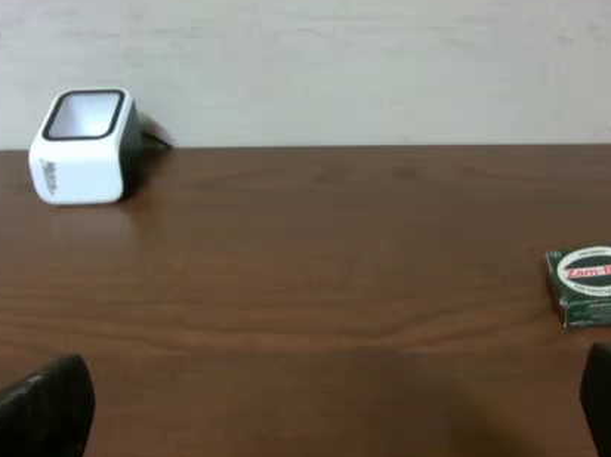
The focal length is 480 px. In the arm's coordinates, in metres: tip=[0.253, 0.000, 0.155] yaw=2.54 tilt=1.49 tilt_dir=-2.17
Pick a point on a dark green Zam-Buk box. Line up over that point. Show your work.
Dark green Zam-Buk box: pixel (607, 290)
Spot straight below the gripper: below the image
Error right in the image ≈ 0.189 m
Error up in the image ≈ 0.202 m
Image right, in the arm's axes = (cos(yaw), sin(yaw)) = (cos(2.54), sin(2.54)) = (-0.824, 0.566)
Image up, in the arm's axes = (-sin(yaw), cos(yaw)) = (-0.566, -0.824)
Move = error right × image right + error up × image up = 0.189 × (-0.824, 0.566) + 0.202 × (-0.566, -0.824) = (-0.270, -0.059) m
Target = tip + move = (0.253, 0.000) + (-0.270, -0.059) = (-0.017, -0.059) m
Length of the move = √((-0.270)² + (-0.059)²) = 0.276 m
Lined up before moving (within 0.02 m)? 0.276 ≥ 0.02, so no
